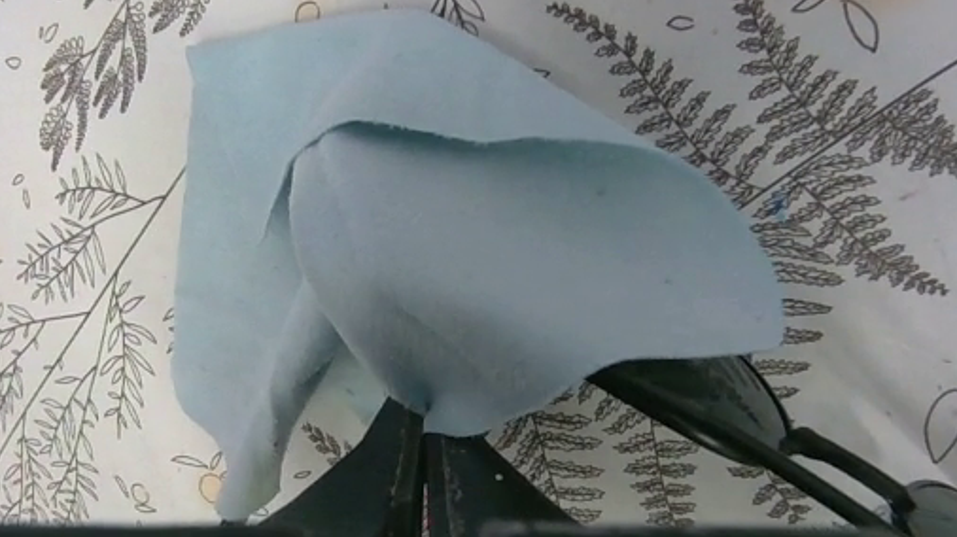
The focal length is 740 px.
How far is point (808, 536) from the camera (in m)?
0.03
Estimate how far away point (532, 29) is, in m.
0.13
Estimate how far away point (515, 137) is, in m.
0.12
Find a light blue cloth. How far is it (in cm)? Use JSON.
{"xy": [417, 227], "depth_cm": 12.3}
